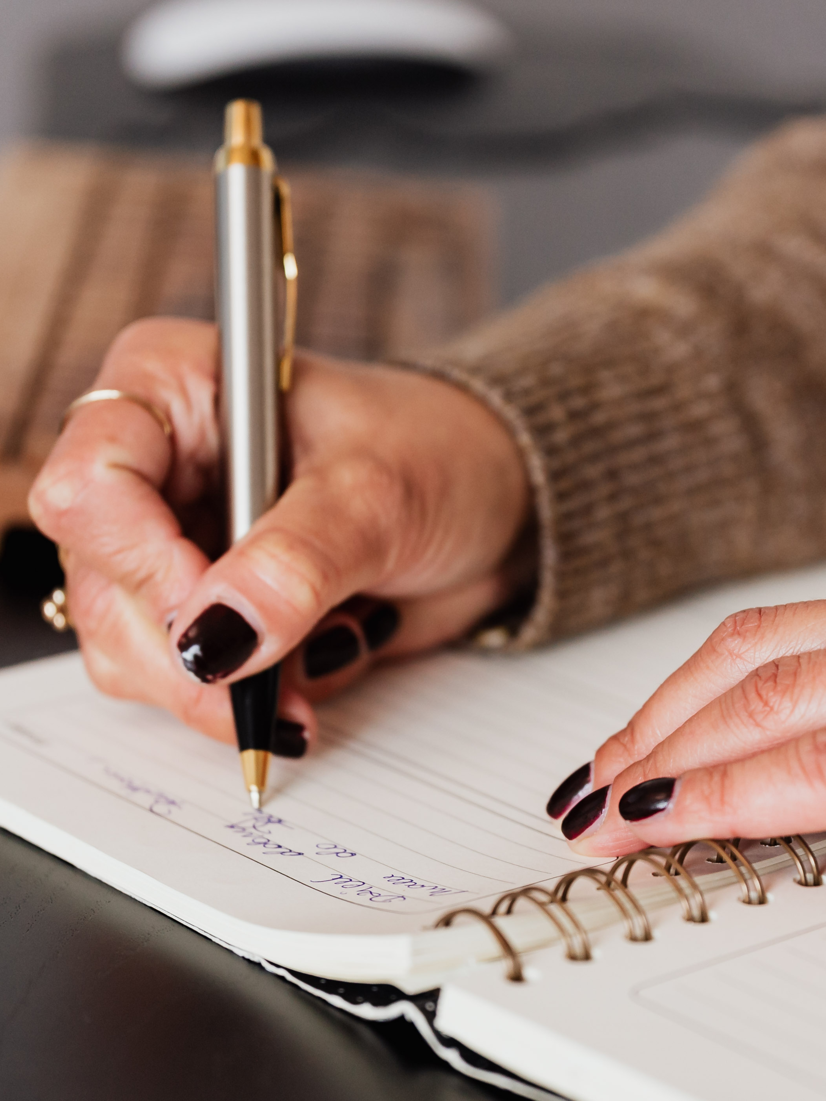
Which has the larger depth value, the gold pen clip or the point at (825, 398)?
The point at (825, 398).
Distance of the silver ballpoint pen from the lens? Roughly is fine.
33 centimeters.
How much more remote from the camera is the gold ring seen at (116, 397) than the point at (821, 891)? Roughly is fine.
7 centimeters.
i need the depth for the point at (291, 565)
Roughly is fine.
31 centimeters.
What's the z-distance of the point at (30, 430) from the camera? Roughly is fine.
42 centimeters.
